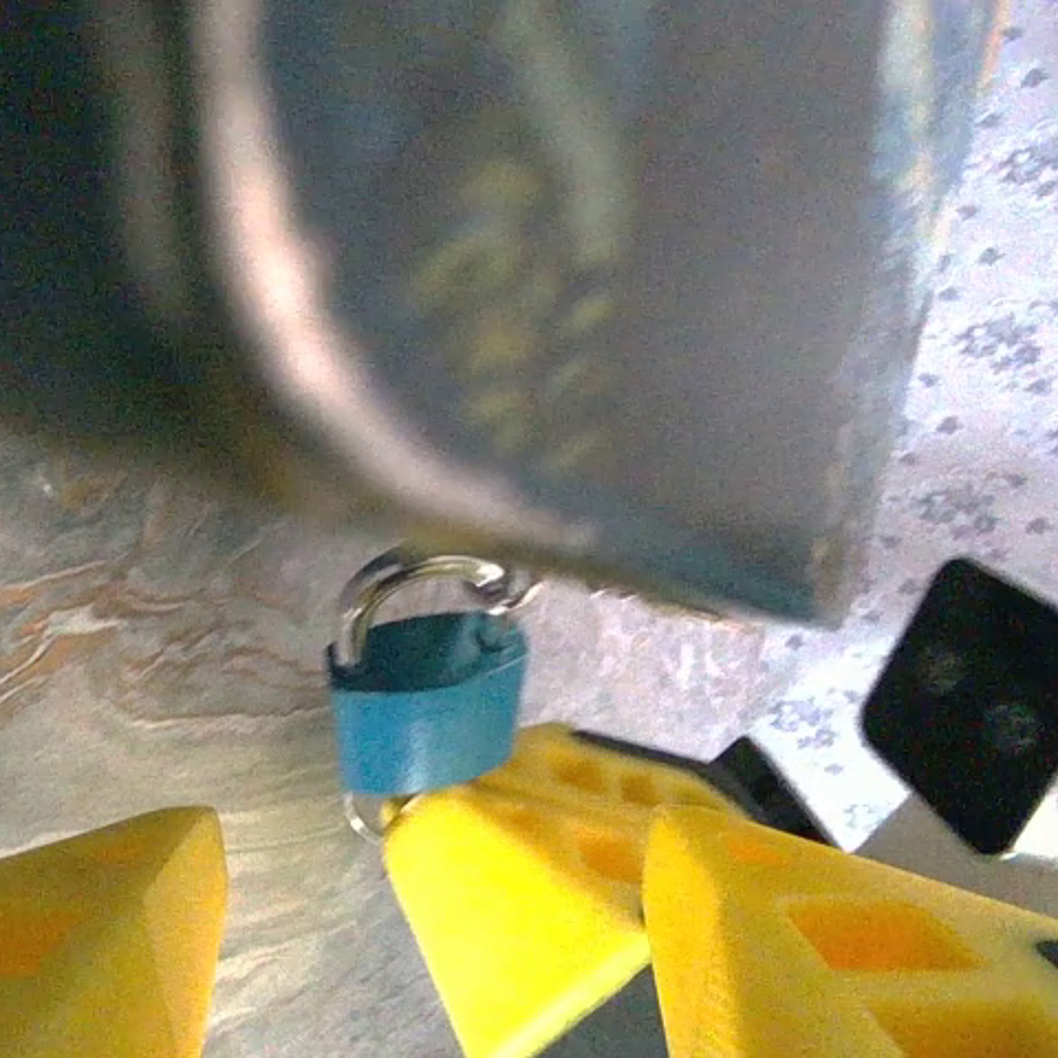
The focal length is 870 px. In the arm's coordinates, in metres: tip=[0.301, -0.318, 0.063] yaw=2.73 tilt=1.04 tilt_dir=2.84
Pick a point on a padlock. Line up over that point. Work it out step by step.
Padlock: at (426, 688)
Where the gripper would land: (133, 731)
Gap right in the image ≈ 0.019 m
Gap up in the image ≈ 0.007 m
Image right, in the arm's axes = (cos(yaw), sin(yaw)) = (cos(2.73), sin(2.73)) = (-0.916, 0.400)
Image up, in the arm's axes = (-sin(yaw), cos(yaw)) = (-0.400, -0.916)
Move = gap right · image right + gap up · image up = 0.019 · (-0.916, 0.400) + 0.007 · (-0.400, -0.916) = (-0.020, 0.001) m
Goal = tip + move = (0.301, -0.318) + (-0.020, 0.001) = (0.281, -0.317) m
Distance to move = √((-0.020)² + 0.001²) = 0.02002 m
Already lined up (within 0.02 m)? 0.02002 ≥ 0.02, so no
